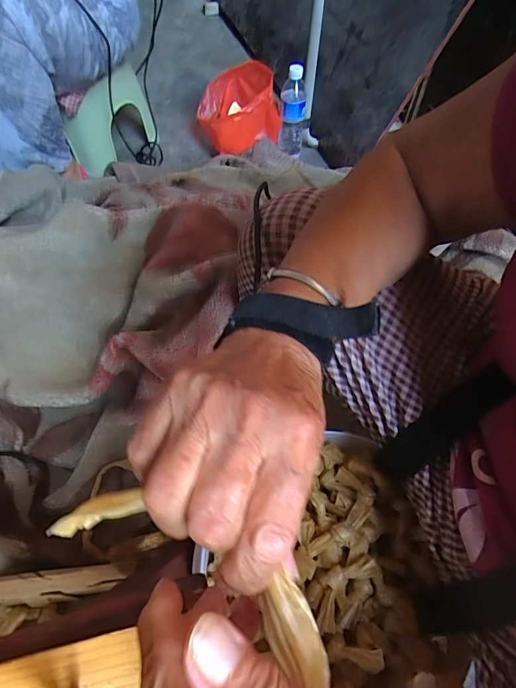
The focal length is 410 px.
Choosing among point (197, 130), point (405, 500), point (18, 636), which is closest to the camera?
point (18, 636)

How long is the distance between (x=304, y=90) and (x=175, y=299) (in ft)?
2.684

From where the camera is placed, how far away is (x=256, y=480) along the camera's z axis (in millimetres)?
161

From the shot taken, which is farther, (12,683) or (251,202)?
(251,202)

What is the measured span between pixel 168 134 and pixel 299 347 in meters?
1.147

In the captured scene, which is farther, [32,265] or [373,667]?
[32,265]

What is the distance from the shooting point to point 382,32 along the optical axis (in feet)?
3.208

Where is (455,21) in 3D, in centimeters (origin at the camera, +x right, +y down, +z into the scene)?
(39.6, -64.5, 81.0)

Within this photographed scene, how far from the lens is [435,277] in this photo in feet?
1.186

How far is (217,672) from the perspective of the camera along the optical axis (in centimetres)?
11.7

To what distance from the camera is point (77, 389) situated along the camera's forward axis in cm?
54.3

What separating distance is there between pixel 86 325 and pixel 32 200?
0.252m

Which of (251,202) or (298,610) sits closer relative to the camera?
(298,610)

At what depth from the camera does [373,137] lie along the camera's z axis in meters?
0.995

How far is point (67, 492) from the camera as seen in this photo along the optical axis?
528 mm

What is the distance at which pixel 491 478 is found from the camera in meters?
0.293

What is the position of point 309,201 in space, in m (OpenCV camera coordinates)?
(0.043, -0.120, 0.341)

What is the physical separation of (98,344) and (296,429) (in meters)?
0.469

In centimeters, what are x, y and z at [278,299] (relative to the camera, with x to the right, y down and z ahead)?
(1.2, -2.6, 23.6)

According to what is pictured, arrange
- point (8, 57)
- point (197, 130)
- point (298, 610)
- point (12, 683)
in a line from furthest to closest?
point (197, 130), point (8, 57), point (12, 683), point (298, 610)

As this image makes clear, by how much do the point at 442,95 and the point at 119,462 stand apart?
49.21 inches

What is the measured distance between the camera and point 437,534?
1.088 feet

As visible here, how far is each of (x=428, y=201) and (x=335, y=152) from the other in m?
0.951
